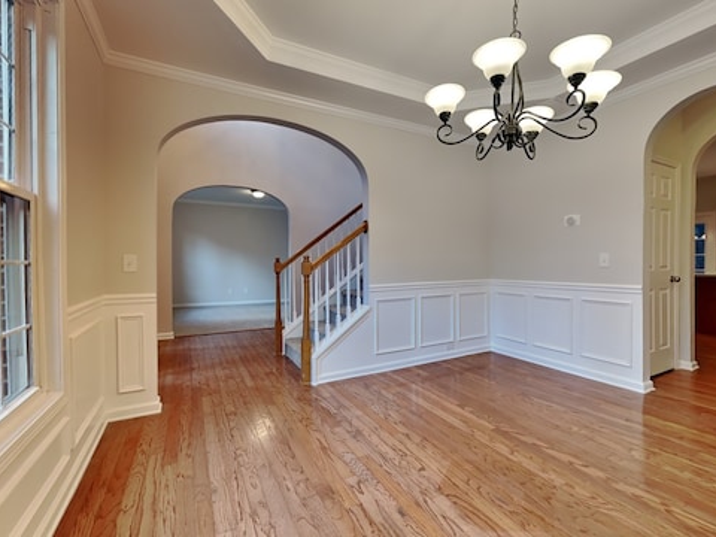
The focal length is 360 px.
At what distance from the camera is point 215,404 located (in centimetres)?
280

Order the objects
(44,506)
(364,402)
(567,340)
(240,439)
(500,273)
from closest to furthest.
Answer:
1. (44,506)
2. (240,439)
3. (364,402)
4. (567,340)
5. (500,273)

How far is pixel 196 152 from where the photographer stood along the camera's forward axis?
210 inches

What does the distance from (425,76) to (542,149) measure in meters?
1.49

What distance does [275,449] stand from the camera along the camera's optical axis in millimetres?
2133

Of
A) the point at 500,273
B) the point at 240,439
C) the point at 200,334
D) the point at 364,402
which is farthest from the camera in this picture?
the point at 200,334

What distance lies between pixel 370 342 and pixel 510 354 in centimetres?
173

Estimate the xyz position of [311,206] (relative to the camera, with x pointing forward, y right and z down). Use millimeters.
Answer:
(6068, -789, -1043)

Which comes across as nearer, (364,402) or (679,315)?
(364,402)

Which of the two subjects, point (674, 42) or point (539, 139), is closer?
point (674, 42)

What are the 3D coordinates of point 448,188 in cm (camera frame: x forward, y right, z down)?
(405, 101, -89)

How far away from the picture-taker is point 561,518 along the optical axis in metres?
1.56

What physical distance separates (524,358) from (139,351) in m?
3.71

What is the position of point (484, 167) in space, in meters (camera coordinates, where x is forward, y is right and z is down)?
(4.27, 1.49, -1.19)

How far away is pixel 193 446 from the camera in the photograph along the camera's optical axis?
2164 mm

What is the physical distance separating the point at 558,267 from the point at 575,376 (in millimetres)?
1059

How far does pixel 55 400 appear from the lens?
1.57 m

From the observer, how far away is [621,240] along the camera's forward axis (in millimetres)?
3163

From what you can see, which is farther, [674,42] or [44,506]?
[674,42]

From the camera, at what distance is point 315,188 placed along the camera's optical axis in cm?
610

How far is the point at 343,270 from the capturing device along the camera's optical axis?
13.9 feet

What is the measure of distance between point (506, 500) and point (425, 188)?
2.95m

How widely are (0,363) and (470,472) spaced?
2.14 meters
